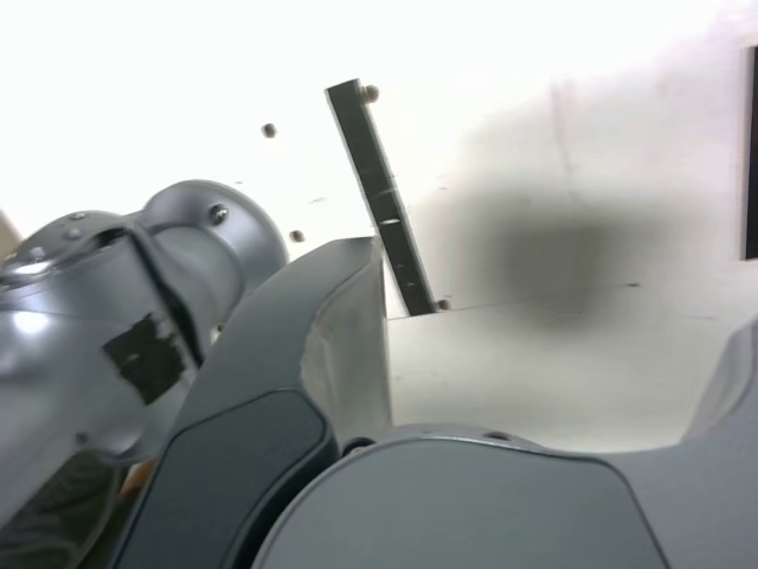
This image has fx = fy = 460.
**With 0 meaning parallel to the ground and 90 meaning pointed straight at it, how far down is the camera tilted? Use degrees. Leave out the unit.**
57

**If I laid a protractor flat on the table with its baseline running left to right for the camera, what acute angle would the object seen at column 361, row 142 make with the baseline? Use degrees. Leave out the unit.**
70

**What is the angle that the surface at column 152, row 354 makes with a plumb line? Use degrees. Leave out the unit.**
12

